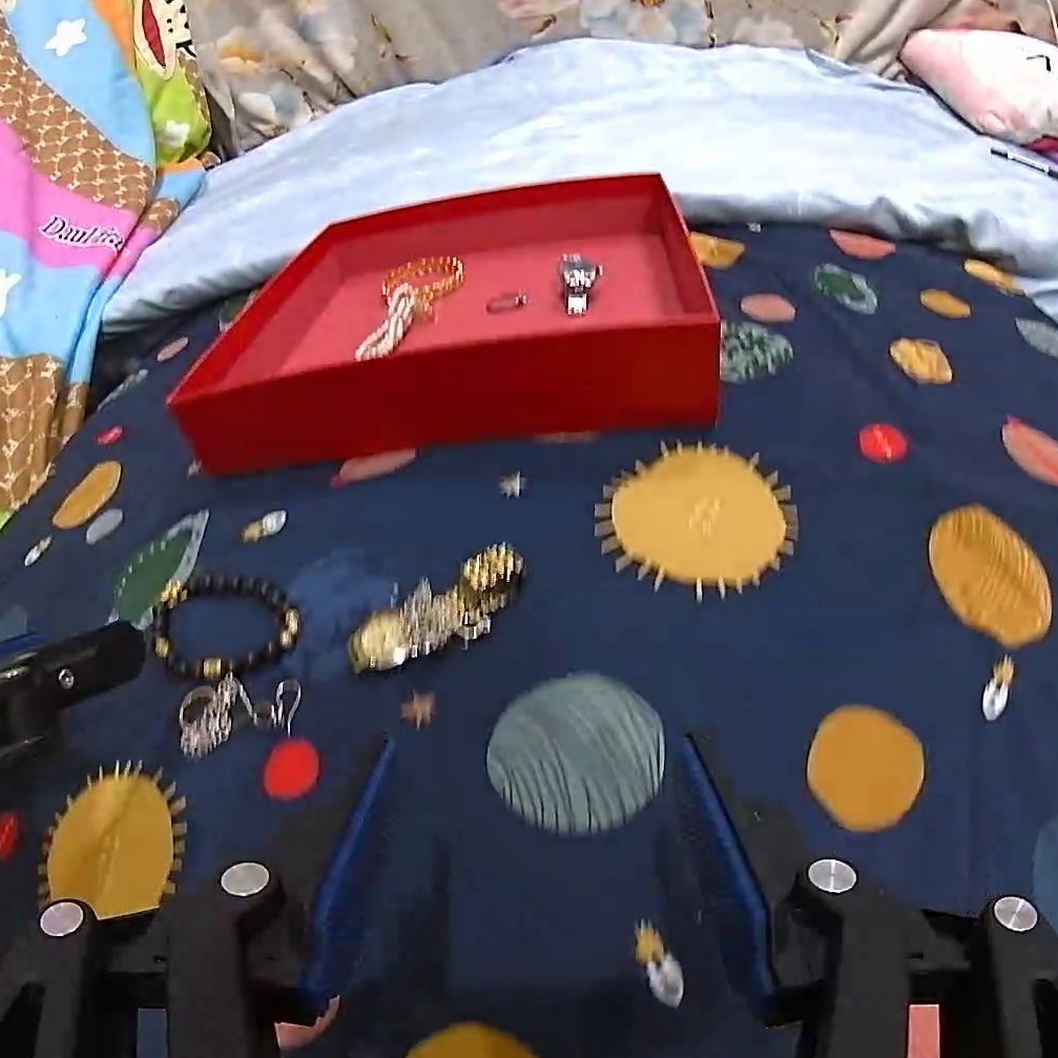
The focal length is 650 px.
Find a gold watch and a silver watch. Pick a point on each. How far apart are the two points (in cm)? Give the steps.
Gold watch: pixel (434, 612), depth ≈ 21.3 cm
Silver watch: pixel (578, 283), depth ≈ 33.4 cm
Difference across the image ≈ 18.8 cm
Depth difference = 33.4 - 21.3 = 12.1 cm
Distance = √(difference across the image² + depth difference²) = √(18.8² + 12.1²) = 22.4 cm
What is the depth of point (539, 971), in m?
0.139
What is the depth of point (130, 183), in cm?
56.1
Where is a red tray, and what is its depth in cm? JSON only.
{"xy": [450, 396], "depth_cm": 24.7}
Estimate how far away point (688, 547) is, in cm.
21.3
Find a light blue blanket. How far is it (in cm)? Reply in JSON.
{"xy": [691, 118], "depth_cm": 56.8}
